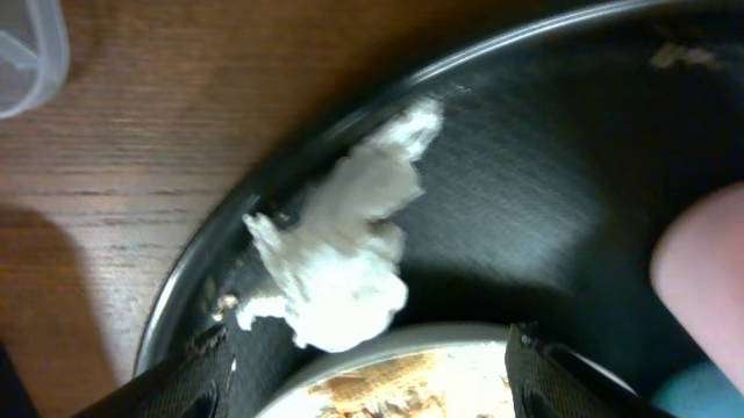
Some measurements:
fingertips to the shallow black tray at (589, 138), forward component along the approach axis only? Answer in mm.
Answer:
46 millimetres
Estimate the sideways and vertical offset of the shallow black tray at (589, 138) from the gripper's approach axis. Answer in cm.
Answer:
right: 6.9 centimetres, then up: 4.0 centimetres
